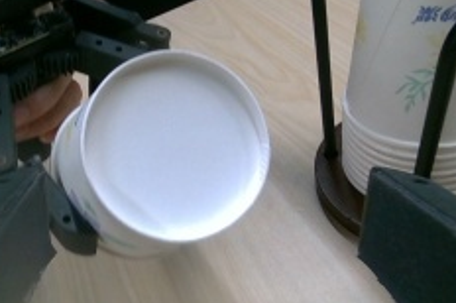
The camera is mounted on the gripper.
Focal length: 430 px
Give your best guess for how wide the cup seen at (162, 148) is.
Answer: Approximately 6.7 cm.
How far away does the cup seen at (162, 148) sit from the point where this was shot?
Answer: 11.8 cm or so.
